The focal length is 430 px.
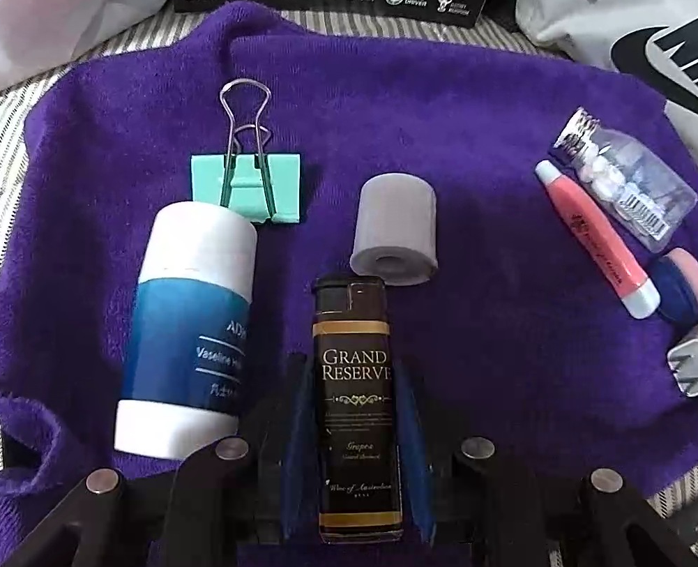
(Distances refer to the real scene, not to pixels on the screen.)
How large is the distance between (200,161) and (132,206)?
0.036m

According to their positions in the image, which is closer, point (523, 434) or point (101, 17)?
point (523, 434)

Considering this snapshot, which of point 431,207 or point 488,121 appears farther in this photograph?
point 488,121

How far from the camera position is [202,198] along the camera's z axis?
150 millimetres

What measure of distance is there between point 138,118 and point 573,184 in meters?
0.197

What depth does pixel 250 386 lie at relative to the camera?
13.5 centimetres

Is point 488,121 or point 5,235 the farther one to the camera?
point 488,121

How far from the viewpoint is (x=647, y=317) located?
17.1 cm

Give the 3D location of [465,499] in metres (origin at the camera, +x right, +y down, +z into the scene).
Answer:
(0.022, 0.041, 0.071)

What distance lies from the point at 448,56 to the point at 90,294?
187 millimetres

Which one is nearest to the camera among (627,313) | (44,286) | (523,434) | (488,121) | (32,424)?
(32,424)

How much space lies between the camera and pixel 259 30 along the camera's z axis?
166mm

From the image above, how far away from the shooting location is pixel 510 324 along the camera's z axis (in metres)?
0.159

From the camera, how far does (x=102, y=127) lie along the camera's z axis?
150 mm

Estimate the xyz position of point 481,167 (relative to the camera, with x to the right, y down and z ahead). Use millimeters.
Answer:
(63, -54, 191)

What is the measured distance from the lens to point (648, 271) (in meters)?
0.175

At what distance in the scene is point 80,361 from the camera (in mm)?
122

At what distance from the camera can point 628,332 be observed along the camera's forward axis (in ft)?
0.546

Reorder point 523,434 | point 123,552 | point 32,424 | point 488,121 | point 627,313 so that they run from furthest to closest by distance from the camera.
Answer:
point 488,121
point 627,313
point 523,434
point 32,424
point 123,552

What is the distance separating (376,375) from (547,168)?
134mm

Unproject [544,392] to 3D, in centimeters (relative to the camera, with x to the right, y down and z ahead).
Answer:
(7.5, 4.3, 15.0)

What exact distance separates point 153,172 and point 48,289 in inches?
2.66

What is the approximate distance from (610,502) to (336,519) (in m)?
0.069
